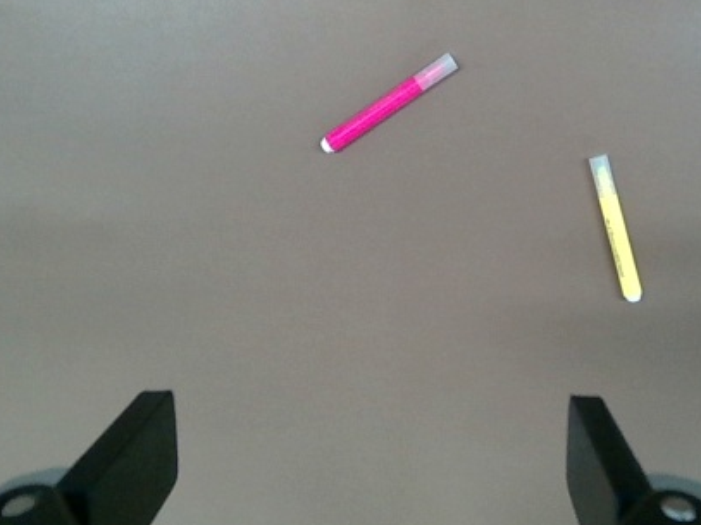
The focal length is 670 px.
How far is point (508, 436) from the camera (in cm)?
61.5
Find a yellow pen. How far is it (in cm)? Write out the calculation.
Location: (617, 228)
Edges: (597, 155), (634, 302)
Size in pixels = √((634 - 597)² + (302 - 155)²) = 152 px
Real size ≈ 13.5 cm
Distance from the camera = focal length · real size / size in pixels = 670 · 13.5 / 152 = 59.5 cm
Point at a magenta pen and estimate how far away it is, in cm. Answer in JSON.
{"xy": [390, 104], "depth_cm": 57.1}
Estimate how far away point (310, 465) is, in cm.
62.2
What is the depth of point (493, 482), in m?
0.621
